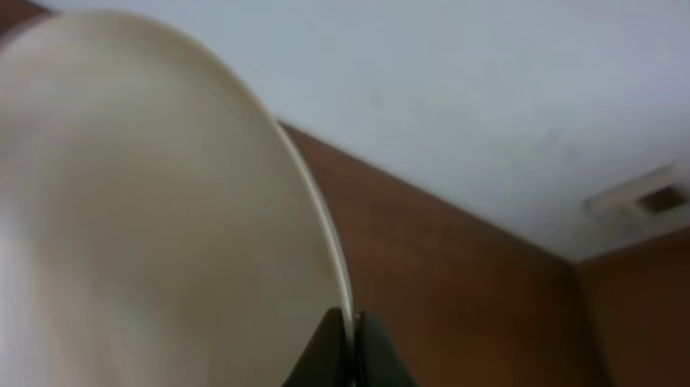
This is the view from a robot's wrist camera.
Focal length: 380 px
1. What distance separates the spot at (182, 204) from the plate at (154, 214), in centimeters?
Around 1.2 cm
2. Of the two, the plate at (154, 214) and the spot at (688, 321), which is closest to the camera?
The plate at (154, 214)
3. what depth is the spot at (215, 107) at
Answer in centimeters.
Around 11.7 cm
